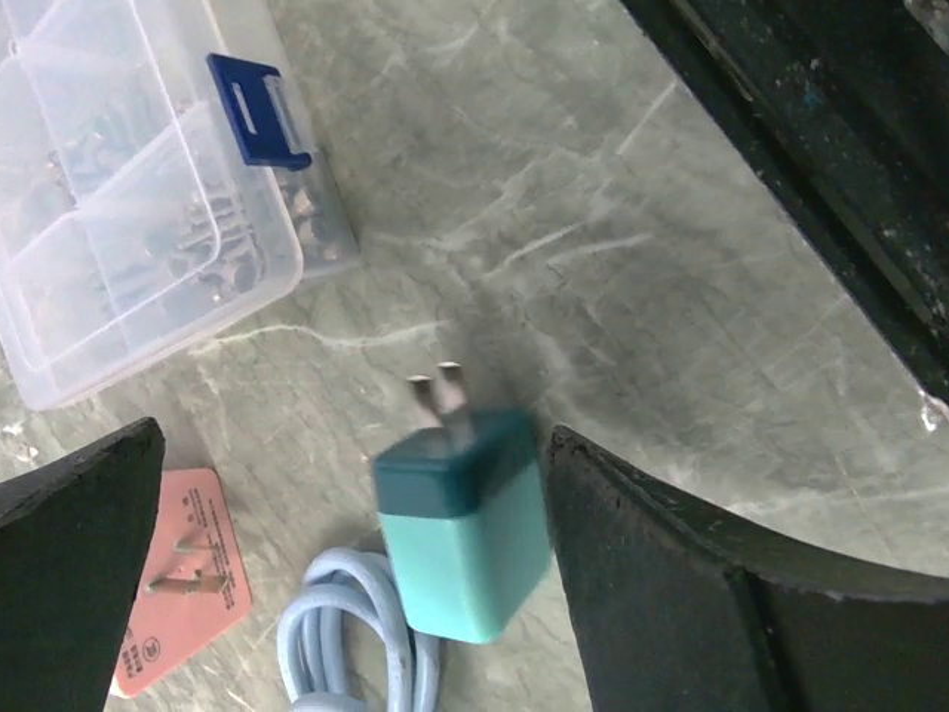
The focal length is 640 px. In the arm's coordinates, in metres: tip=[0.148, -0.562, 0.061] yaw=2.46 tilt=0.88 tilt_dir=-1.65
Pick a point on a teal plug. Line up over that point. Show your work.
Teal plug: pixel (458, 493)
Spot straight below the gripper: (429, 403)
Gap right in the picture ≈ 0.026 m
Gap up in the picture ≈ -0.008 m
Picture right, in the arm's axes = (cos(yaw), sin(yaw)) = (cos(2.46), sin(2.46)) = (-0.777, 0.630)
Picture up, in the arm's axes = (-sin(yaw), cos(yaw)) = (-0.630, -0.777)
Move = gap right × picture right + gap up × picture up = 0.026 × (-0.777, 0.630) + (-0.008) × (-0.630, -0.777) = (-0.015, 0.023) m
Goal = tip + move = (0.148, -0.562) + (-0.015, 0.023) = (0.133, -0.539) m
Length of the move = √((-0.015)² + 0.023²) = 0.027 m
Already lined up (within 0.02 m)? 0.027 ≥ 0.02, so no
